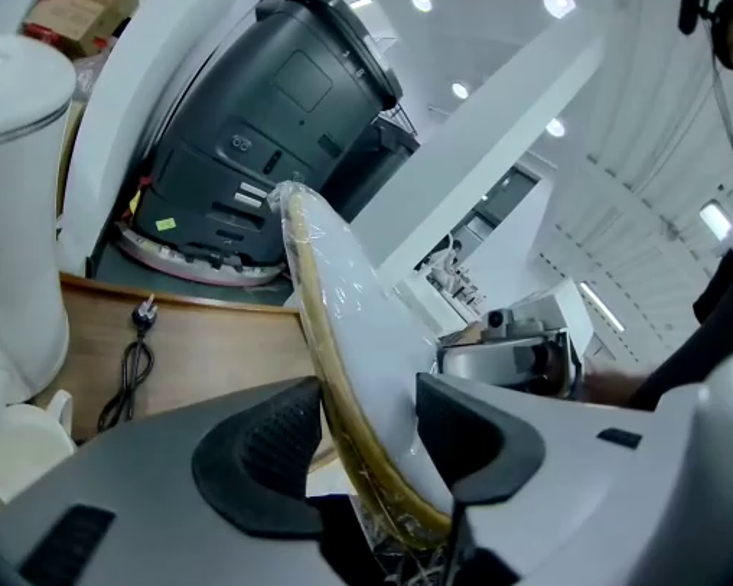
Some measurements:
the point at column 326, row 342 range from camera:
9.7 centimeters
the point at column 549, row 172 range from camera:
419.9 centimeters
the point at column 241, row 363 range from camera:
30.9 centimeters
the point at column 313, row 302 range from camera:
10.2 centimeters
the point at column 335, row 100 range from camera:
53.6 centimeters
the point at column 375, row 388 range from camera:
9.9 centimeters
